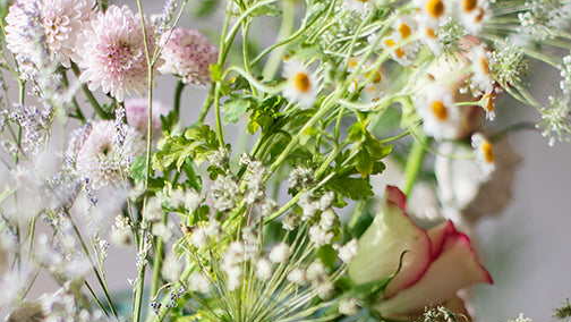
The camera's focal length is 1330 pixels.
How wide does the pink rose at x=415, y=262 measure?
0.045 meters
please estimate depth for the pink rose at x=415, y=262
0.531 meters
